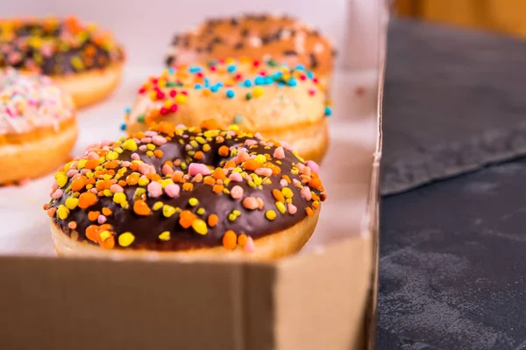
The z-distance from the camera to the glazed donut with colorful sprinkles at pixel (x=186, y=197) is 0.283 m.
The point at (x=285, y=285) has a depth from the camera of 0.212 m.
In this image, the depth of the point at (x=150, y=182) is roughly 0.291 m.
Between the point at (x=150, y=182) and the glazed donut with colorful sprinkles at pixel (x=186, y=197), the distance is 0.016 m.
